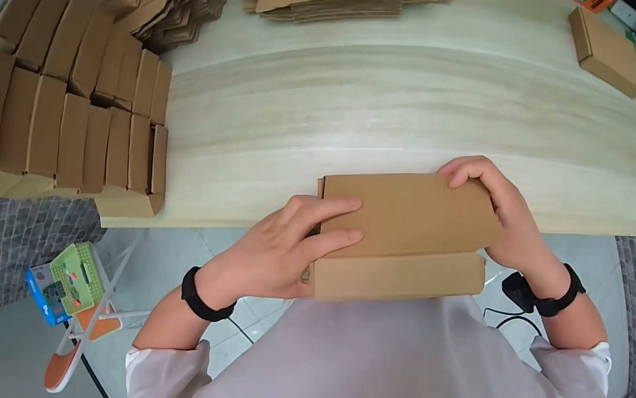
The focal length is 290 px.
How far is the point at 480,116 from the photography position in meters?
0.31

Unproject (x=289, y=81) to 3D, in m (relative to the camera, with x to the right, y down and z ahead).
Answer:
(-0.038, -0.155, 0.358)

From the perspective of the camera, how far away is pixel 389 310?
259 mm

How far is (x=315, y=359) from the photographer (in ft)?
0.67

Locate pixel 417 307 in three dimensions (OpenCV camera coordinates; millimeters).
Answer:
(98, 104, 256)

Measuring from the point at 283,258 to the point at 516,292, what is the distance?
297 mm

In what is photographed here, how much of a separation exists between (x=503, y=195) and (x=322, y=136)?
8.67 inches

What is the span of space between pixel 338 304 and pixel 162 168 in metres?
0.32

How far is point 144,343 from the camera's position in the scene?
0.29 m

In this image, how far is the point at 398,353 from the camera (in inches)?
7.73

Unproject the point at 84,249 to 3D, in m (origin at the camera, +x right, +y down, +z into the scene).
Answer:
(-0.892, 0.154, 0.816)

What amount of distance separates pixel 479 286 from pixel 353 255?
11.4 cm

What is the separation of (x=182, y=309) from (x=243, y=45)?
1.189ft

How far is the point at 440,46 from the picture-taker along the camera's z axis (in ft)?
1.03

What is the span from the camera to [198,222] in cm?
39.4

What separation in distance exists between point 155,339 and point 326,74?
1.319 feet

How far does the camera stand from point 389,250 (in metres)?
0.24

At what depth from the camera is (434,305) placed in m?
0.26
